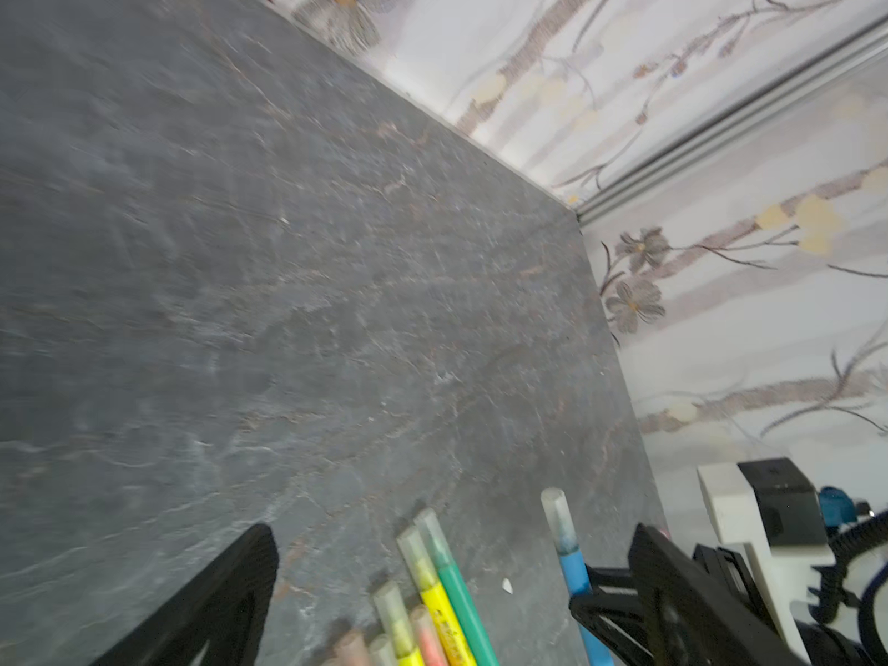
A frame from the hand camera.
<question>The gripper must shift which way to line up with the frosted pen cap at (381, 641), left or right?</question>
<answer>For the frosted pen cap at (381, 641), it's left.</answer>
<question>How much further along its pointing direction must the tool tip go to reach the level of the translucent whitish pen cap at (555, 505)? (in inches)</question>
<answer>Around 3.9 inches to go.</answer>
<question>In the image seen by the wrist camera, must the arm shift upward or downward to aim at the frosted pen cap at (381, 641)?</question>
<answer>The answer is down.</answer>
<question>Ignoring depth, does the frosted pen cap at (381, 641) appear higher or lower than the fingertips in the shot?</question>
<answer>In the shot, the frosted pen cap at (381, 641) appears lower than the fingertips.</answer>
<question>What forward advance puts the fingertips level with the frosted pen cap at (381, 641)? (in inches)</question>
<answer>Approx. 2.3 inches.</answer>
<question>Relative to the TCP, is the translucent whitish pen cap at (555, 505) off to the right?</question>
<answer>yes</answer>
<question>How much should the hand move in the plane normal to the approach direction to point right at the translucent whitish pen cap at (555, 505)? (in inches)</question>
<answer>It's 2.6 inches right and 4.3 inches down.</answer>
